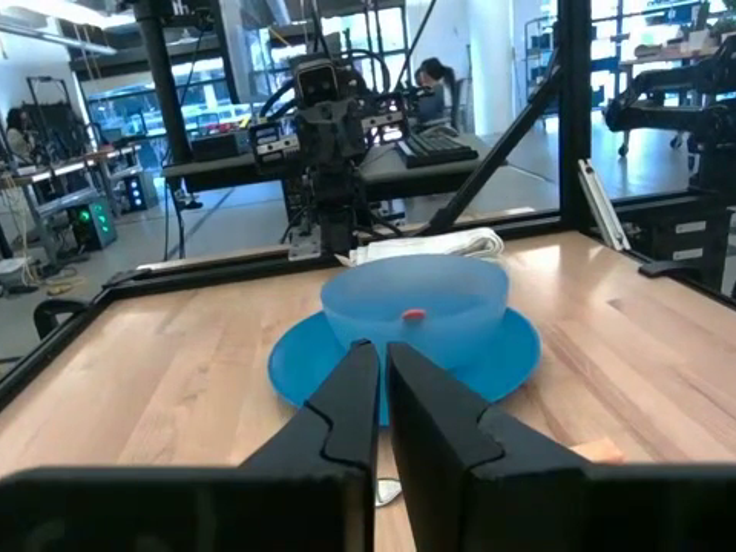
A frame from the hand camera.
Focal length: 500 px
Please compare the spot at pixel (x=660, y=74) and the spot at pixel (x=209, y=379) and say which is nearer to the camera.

spot at pixel (x=209, y=379)

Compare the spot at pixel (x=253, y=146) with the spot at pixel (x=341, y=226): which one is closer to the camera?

spot at pixel (x=253, y=146)

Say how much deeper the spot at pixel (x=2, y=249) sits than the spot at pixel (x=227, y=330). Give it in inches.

133.0

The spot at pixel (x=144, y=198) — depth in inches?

190.9

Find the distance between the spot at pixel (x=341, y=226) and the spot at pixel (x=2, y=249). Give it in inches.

174.2

